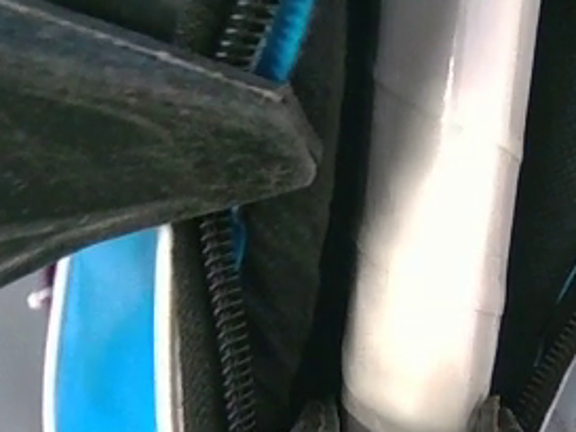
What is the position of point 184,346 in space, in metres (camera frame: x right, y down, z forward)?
(-0.013, 0.017, 0.111)

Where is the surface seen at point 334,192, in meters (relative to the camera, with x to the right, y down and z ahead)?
(0.007, -0.003, 0.128)

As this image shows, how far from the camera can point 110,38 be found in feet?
0.270

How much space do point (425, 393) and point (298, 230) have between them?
0.116ft

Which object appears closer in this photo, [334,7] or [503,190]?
[334,7]

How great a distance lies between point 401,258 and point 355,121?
0.022 meters

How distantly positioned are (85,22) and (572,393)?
0.454ft

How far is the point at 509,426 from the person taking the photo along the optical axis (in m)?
0.124

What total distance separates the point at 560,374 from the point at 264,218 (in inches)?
3.67

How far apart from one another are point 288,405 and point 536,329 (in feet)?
0.209

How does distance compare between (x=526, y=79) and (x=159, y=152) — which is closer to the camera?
(x=159, y=152)

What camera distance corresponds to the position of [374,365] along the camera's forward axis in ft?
0.425

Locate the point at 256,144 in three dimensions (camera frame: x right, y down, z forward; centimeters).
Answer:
(-0.3, -0.7, 8.8)

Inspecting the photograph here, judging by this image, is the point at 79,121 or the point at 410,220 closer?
the point at 79,121

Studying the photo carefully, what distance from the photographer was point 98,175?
0.091 metres

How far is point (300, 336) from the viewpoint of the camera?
0.126 metres

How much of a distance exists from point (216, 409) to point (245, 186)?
3.9 centimetres

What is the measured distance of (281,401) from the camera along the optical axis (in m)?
0.129

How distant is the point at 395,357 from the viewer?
5.03 inches

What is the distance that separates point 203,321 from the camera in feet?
0.362

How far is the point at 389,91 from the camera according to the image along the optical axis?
12.6 cm

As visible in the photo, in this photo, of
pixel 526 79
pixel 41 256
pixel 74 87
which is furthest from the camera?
pixel 526 79

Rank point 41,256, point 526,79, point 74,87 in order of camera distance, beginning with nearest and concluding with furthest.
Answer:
1. point 74,87
2. point 41,256
3. point 526,79
